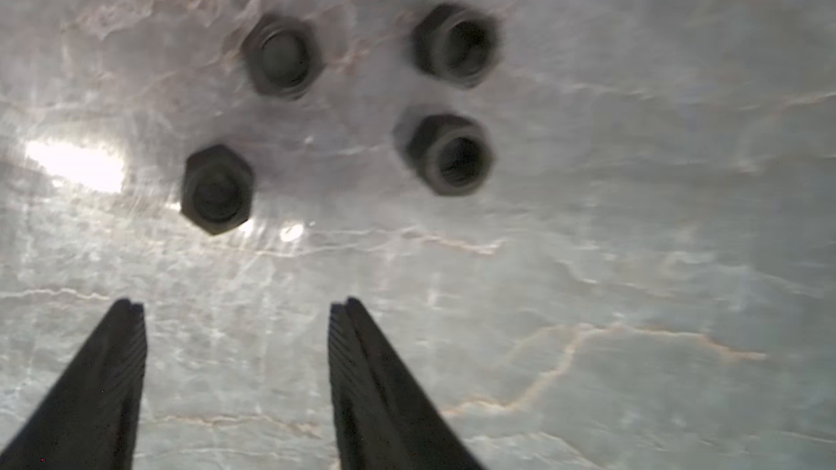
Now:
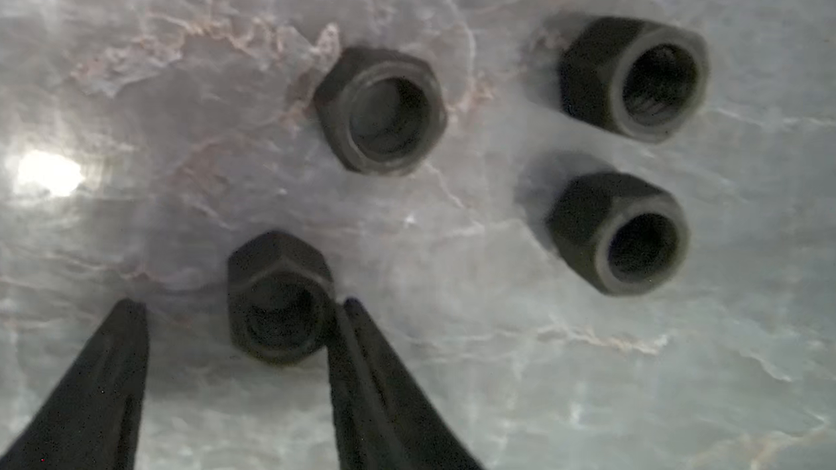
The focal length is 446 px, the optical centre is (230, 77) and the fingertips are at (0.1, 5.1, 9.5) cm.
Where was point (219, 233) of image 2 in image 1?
[174, 141]
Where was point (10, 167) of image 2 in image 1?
[29, 84]
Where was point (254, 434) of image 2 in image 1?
[194, 295]
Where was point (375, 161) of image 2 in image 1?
[276, 90]
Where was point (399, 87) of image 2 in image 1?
[299, 43]
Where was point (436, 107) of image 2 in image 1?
[317, 54]
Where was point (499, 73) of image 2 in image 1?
[372, 38]
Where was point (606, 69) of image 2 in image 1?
[431, 35]
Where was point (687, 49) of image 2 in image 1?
[483, 24]
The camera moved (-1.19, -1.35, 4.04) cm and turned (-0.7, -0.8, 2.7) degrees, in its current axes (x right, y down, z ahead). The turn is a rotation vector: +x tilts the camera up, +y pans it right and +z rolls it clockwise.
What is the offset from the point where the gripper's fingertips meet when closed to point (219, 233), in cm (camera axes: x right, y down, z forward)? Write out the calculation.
Match in image 1: (174, 141)
Lens distortion: small
With the camera's turn undone = (174, 141) rotated by (0.7, 0.8, -2.7) degrees = (183, 138)
Parallax in y = 138 - 233 = -95 px
Pixels from centre = 138 - 77 = 61 px
Depth = (focal length · move down - pixels from centre · move ahead) / parallax = (446 · (-1.35) - 61 · 4.04) / (-95) = (-602.1 - 246.44) / (-95) = -848.54 / (-95) = 8.9 cm
Right of the camera ≈ -0.2 cm
Down from the camera ≈ 2.9 cm
Offset = (right, down, depth) - fingertips = (-0.2, 2.9, 8.9) - (0.1, 5.1, 9.5) = (-0.3, -2.2, -0.6) cm
Between the fingers? no
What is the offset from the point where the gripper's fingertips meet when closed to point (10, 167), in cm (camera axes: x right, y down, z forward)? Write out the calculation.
Match in image 1: (29, 84)
Lens distortion: small
With the camera's turn undone = (29, 84) rotated by (0.7, 0.8, -2.7) degrees = (37, 88)
Parallax in y = 88 - 167 = -79 px
Pixels from centre = 88 - 77 = 11 px
Depth = (focal length · move down - pixels from centre · move ahead) / parallax = (446 · (-1.35) - 11 · 4.04) / (-79) = (-602.1 - 44.44) / (-79) = -646.54 / (-79) = 8.2 cm
Right of the camera ≈ -4.1 cm
Down from the camera ≈ 1.5 cm
Offset = (right, down, depth) - fingertips = (-4.1, 1.5, 8.2) - (0.1, 5.1, 9.5) = (-4.2, -3.6, -1.3) cm
Between the fingers? no
